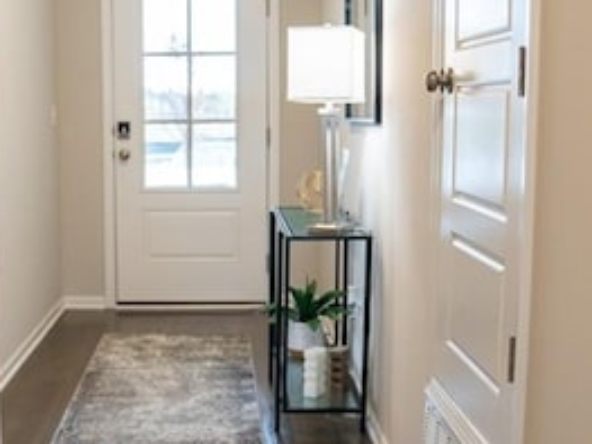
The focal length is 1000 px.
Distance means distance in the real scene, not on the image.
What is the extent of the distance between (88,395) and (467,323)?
2383 millimetres

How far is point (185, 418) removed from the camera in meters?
3.83

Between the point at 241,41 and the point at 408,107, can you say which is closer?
the point at 408,107

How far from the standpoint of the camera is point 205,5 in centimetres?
580

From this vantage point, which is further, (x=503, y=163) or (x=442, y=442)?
(x=442, y=442)

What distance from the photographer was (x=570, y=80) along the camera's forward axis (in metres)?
1.59

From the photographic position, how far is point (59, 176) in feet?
19.1

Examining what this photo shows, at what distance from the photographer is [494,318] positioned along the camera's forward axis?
1.91 m

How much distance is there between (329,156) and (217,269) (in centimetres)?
232

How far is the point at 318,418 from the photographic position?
3900 mm

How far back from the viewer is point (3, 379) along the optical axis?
423cm

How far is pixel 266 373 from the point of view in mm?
4521

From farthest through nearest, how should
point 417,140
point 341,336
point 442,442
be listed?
point 341,336, point 417,140, point 442,442

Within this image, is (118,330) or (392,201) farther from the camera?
(118,330)

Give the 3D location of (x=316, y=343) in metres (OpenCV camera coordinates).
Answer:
(0.08, 0.47, 3.91)

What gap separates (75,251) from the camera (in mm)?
5907

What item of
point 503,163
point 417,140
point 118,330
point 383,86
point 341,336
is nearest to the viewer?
point 503,163

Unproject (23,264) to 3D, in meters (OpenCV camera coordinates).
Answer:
(-1.35, 0.21, 4.83)

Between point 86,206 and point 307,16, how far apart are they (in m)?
1.70

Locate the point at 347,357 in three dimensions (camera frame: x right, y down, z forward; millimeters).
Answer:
(202, 540, 4011)

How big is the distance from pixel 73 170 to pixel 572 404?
4.64 metres

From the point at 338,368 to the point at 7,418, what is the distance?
131 cm

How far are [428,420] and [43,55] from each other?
142 inches
